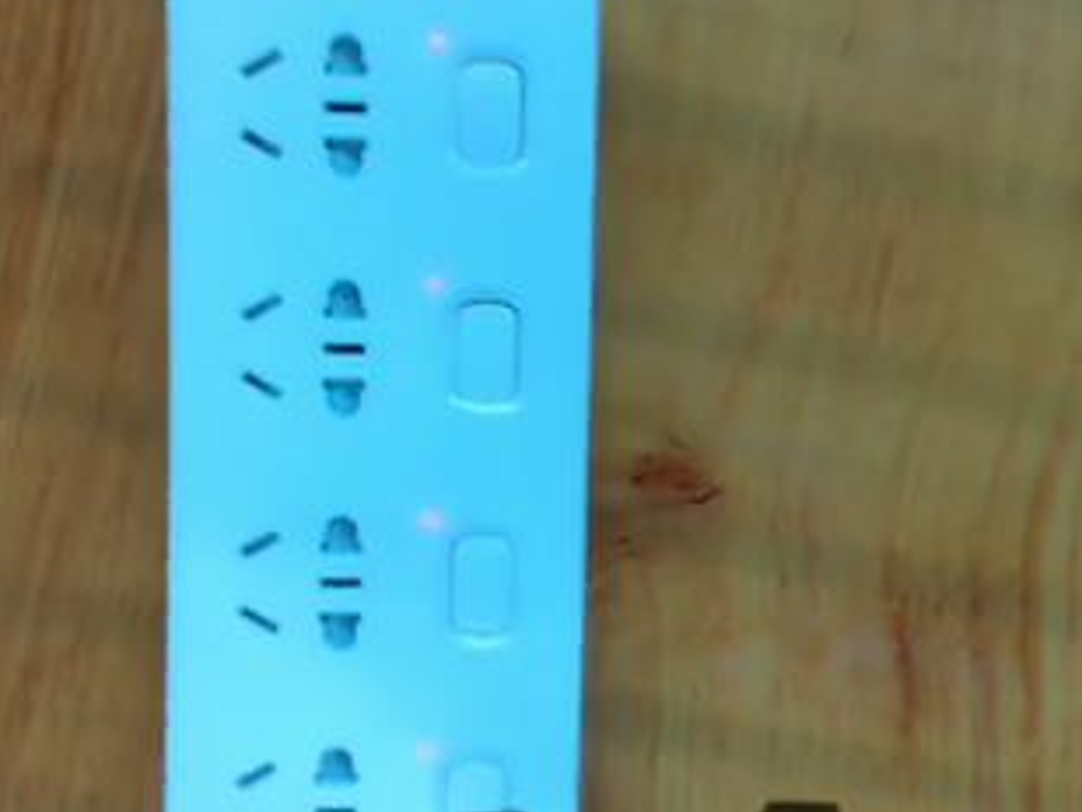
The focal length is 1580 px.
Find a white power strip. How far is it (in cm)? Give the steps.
Pixel: (379, 36)
Edges: (174, 417), (588, 419)
Span in the image = sqrt((588 - 174)^2 + (419 - 417)^2) = 414 px
Real span: about 7.3 cm
Depth = focal length * real span / span in the image = 1580 * 7.3 / 414 = 27.9 cm
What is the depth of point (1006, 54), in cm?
31.3
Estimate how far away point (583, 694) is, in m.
0.320
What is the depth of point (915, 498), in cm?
32.0
